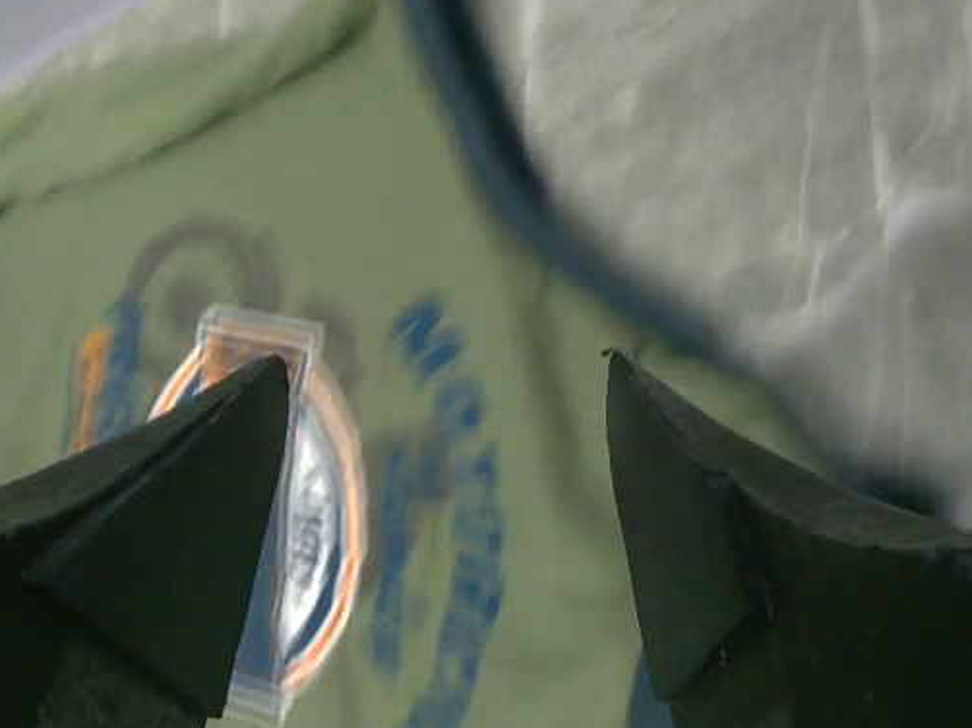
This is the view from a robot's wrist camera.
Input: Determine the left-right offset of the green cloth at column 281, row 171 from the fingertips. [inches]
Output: Left by 3.1 inches
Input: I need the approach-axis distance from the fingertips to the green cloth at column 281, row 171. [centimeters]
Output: 17.0 centimeters
